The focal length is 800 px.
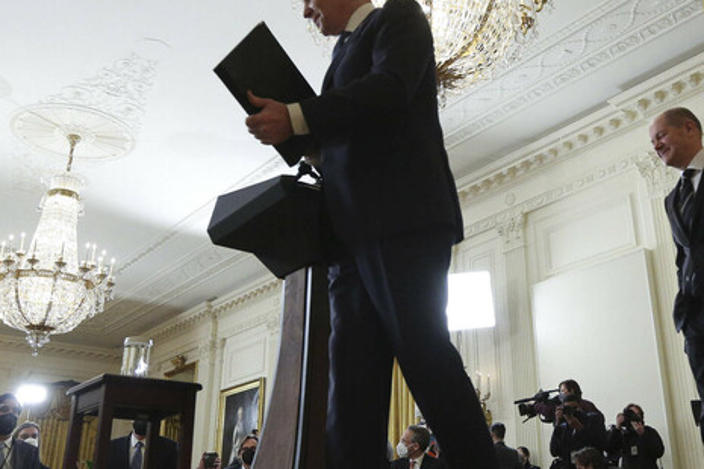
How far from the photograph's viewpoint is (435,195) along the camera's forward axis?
157 cm

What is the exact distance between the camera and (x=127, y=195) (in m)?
8.50

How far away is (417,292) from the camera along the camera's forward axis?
152cm

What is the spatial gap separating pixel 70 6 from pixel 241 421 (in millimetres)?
6131

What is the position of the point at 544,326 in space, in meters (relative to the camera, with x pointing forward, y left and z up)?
(6.70, -1.64, -0.78)

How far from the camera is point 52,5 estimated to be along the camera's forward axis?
5658 millimetres

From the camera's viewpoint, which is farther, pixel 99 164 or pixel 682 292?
pixel 99 164

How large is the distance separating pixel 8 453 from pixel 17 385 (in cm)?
936

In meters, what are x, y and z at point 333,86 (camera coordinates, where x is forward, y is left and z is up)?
(1.74, 0.04, 0.32)

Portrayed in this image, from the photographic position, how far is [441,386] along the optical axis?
1.47 m

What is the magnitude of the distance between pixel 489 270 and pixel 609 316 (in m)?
1.54

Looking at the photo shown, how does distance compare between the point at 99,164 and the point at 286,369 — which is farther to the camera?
the point at 99,164

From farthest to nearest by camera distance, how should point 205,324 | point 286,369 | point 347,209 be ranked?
1. point 205,324
2. point 286,369
3. point 347,209

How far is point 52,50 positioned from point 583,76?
4036mm

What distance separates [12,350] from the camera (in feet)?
43.0

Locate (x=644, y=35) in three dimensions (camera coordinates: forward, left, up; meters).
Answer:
(5.64, -2.17, 1.48)

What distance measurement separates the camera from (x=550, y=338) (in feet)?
21.7

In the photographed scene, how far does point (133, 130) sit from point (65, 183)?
1.05 m

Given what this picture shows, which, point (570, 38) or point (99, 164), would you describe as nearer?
point (570, 38)

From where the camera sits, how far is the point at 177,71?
6364 millimetres

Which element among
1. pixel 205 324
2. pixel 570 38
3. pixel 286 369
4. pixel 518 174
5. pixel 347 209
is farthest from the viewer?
pixel 205 324

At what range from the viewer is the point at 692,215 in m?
2.19

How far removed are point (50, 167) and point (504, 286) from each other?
4.42 metres
